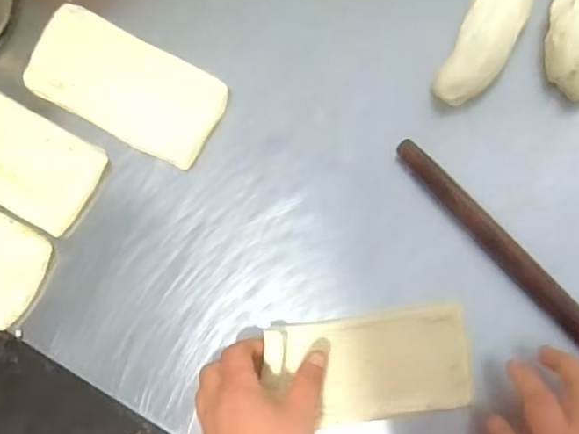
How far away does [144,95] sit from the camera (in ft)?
1.834

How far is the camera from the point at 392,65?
0.524 m

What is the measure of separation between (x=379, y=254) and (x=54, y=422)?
1133 mm

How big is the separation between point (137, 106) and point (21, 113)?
109 millimetres

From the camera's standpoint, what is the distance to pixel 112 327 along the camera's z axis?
20.50 inches

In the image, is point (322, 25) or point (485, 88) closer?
point (485, 88)

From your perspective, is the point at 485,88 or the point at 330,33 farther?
the point at 330,33

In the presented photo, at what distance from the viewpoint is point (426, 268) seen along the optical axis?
0.494 m

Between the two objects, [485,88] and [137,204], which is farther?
[137,204]

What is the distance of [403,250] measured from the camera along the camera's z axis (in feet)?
1.637

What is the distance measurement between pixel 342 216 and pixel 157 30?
0.250 m

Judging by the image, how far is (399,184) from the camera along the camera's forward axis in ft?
1.655

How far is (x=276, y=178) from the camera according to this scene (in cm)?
51.4

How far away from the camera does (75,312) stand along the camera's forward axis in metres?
0.530

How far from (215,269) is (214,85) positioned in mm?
168

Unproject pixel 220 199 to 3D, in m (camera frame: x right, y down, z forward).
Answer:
(-0.060, -0.012, 0.525)

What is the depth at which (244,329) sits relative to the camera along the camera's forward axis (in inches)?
19.37

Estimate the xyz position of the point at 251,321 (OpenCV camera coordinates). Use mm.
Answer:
(-32, 95, 492)

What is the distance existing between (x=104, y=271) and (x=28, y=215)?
86mm

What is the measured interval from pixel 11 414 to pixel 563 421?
1.365 metres

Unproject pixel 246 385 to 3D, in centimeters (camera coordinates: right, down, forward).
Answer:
(-3.1, 12.6, 40.4)
